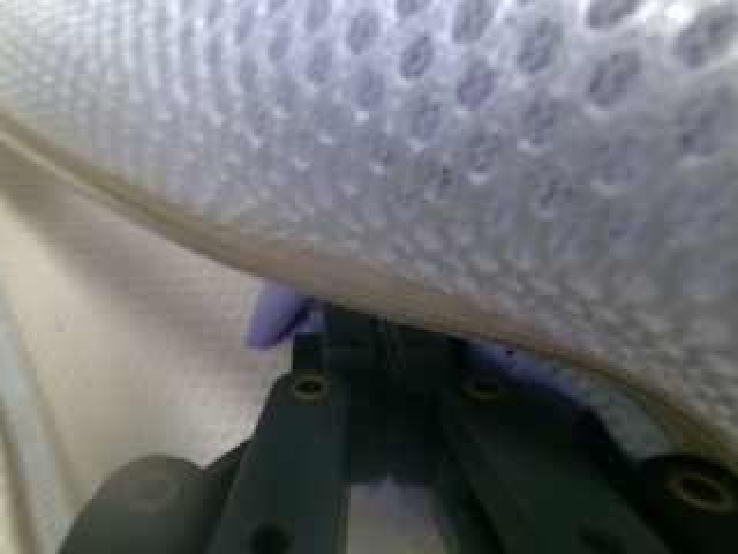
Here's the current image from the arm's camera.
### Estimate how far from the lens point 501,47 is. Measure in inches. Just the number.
1.9

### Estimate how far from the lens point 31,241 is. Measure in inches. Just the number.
5.3

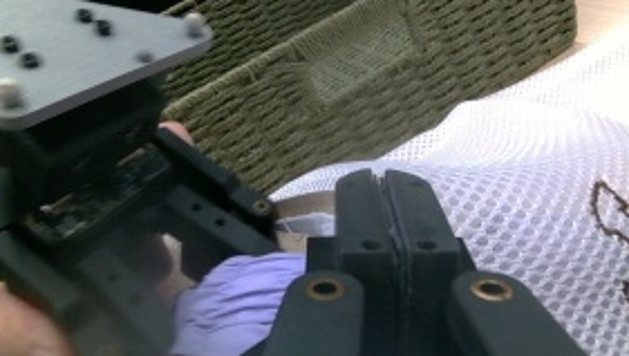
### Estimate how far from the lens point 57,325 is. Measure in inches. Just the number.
5.8

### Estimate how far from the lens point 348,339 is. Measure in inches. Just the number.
2.4

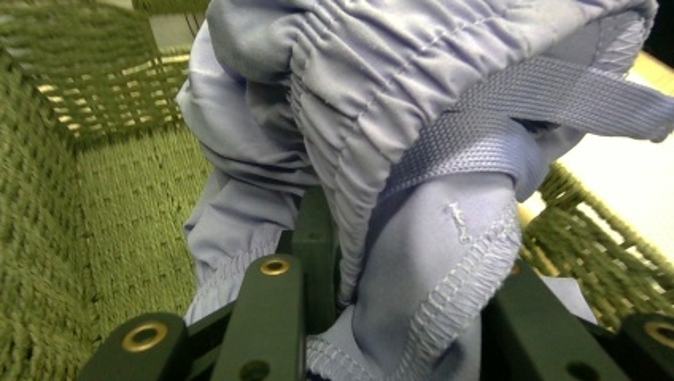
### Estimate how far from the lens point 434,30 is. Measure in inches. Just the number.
2.4

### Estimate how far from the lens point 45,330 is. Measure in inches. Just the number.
5.7

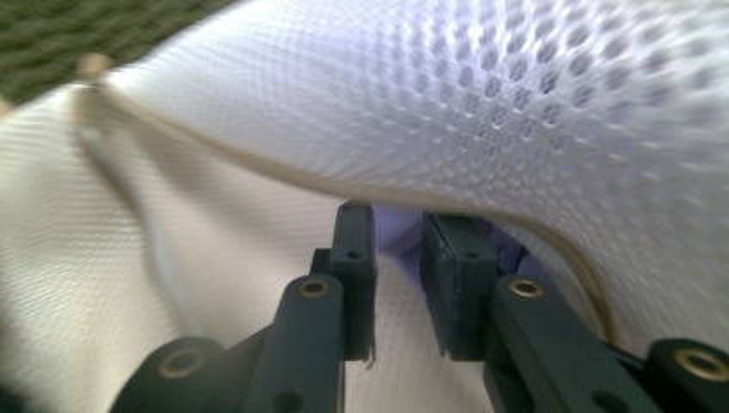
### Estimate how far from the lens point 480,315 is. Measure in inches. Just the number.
2.9

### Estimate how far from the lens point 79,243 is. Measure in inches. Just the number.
6.5

